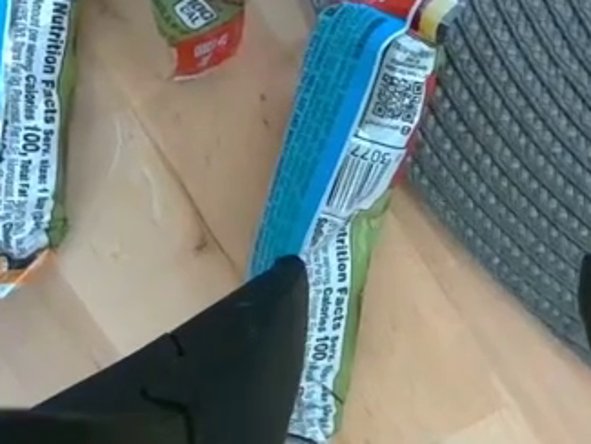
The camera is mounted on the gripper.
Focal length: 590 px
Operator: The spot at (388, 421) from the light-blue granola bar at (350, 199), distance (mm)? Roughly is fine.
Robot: Around 74 mm
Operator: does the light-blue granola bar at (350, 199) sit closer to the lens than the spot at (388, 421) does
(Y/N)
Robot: Y
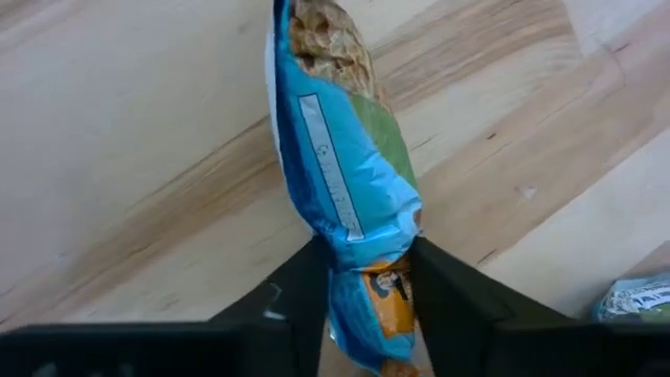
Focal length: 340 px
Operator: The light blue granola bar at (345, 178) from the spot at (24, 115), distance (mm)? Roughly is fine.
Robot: Around 83 mm
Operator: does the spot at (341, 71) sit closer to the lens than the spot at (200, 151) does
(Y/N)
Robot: Y
